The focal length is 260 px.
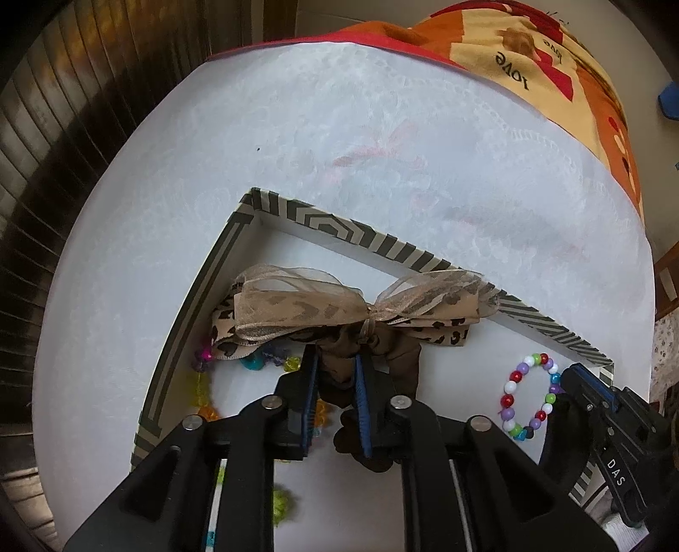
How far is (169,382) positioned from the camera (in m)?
0.096

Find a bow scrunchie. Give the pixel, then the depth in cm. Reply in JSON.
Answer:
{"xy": [361, 306], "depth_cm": 11.3}

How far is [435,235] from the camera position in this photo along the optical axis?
0.559 ft

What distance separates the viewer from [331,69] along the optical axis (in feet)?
0.525

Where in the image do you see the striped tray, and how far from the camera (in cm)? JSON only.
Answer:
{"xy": [365, 242], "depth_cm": 13.2}

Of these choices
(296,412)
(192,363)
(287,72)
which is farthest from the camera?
(287,72)

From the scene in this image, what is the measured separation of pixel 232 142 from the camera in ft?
0.535

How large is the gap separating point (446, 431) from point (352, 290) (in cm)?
7.4

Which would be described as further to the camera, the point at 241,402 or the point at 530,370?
the point at 530,370

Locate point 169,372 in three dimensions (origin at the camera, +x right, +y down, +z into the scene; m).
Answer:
(-0.077, 0.039, 0.095)

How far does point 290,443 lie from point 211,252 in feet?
0.275

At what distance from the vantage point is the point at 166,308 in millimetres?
126

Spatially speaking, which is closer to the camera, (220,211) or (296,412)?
(296,412)

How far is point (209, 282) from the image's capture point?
11.1cm

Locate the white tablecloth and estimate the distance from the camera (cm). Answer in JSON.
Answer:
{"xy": [382, 149], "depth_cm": 16.9}

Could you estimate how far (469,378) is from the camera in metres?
0.142

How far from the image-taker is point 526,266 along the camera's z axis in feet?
0.585

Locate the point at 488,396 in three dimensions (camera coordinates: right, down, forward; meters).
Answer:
(0.098, 0.073, 0.141)

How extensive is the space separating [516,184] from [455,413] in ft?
0.604

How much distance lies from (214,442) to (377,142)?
19.7 cm
